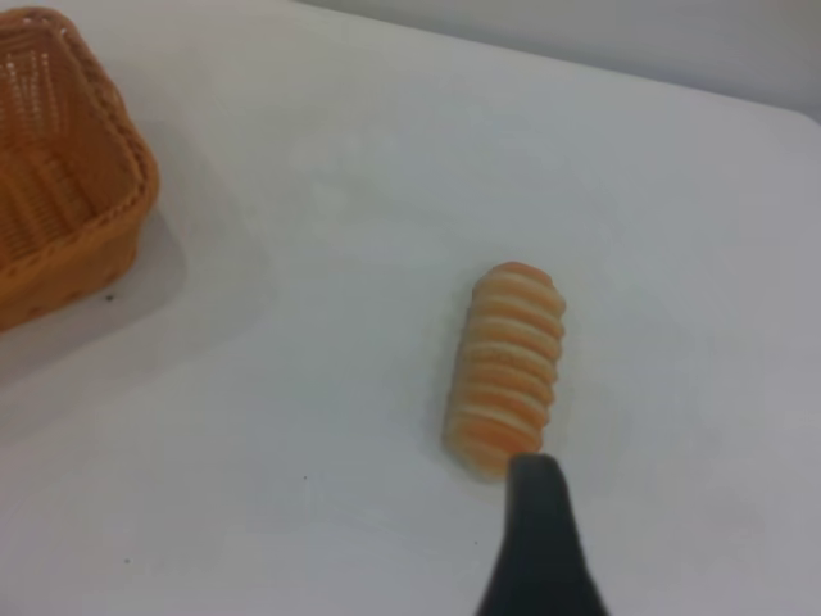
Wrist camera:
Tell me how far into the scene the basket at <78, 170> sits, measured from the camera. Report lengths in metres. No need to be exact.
Roughly 0.52 metres.
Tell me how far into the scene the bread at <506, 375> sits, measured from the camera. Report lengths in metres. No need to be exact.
Roughly 0.46 metres.
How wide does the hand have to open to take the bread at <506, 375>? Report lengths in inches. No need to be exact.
Roughly 2 inches.
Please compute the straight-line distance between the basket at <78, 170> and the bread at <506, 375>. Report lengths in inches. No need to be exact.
Roughly 12 inches.
